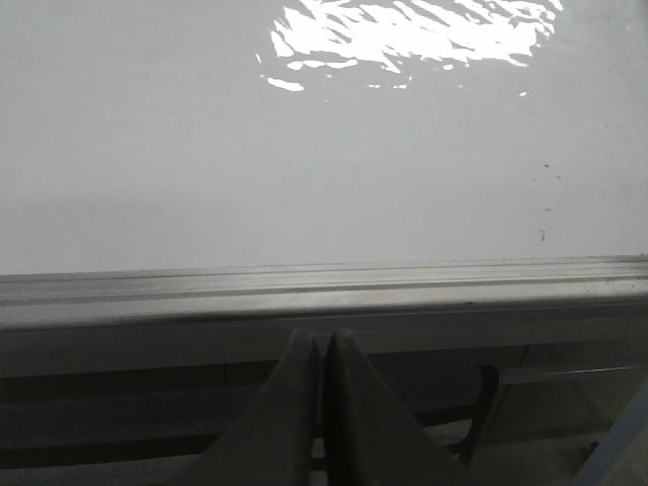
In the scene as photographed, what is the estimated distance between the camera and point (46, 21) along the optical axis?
0.192 metres

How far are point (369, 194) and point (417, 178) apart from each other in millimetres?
23

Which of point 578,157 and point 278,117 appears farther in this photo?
point 578,157

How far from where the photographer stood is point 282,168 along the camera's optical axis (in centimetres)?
20.2

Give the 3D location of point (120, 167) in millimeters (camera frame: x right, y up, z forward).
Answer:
(-77, 21, 191)

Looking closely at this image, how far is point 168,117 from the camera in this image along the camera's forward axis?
0.196 metres

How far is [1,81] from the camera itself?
0.187 metres

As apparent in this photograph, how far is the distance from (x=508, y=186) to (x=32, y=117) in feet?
0.632

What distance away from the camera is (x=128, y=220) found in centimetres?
18.9

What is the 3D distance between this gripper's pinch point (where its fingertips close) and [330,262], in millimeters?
87

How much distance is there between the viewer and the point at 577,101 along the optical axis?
0.752 feet

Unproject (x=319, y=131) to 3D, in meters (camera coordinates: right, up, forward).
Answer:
(-0.002, 0.038, 0.206)

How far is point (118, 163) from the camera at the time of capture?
191mm

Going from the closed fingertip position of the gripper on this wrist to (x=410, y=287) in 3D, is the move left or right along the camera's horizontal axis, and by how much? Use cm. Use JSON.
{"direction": "right", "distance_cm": 3.5}

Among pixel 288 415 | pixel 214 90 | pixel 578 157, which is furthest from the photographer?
pixel 578 157

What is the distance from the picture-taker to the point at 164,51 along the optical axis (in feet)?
0.652

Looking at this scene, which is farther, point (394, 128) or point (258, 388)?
point (258, 388)

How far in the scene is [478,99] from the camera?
22.1 cm

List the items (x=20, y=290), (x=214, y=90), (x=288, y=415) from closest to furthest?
(x=288, y=415)
(x=20, y=290)
(x=214, y=90)

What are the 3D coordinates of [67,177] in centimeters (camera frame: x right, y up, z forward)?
(-9.6, 1.7, 18.7)

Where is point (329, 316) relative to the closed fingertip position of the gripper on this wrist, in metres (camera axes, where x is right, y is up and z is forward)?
(0.002, -0.004, 0.080)

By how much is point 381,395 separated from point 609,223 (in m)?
0.187

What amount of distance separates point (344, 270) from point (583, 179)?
4.60 inches

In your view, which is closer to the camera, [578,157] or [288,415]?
[288,415]

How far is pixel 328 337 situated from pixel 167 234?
0.107 metres

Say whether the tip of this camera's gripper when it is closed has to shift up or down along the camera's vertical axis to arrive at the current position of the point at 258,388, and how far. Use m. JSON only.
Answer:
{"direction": "down", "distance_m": 0.045}

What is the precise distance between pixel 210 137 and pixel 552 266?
0.155 meters
